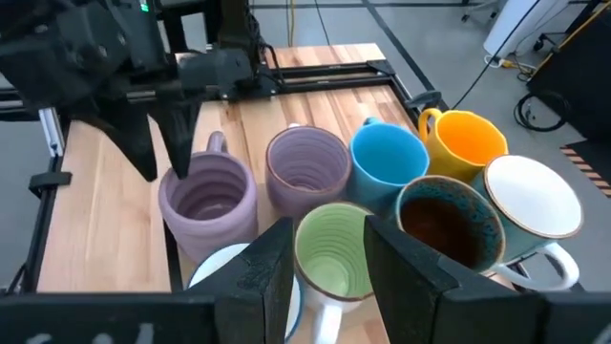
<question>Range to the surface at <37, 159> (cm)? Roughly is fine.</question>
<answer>62</answer>
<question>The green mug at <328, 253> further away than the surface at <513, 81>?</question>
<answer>no</answer>
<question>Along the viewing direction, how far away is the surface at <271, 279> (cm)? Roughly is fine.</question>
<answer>6</answer>
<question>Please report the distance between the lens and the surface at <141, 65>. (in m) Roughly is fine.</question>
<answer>0.22</answer>
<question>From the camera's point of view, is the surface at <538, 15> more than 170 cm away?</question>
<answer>yes</answer>
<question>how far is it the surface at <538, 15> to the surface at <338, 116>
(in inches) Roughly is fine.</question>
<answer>102</answer>
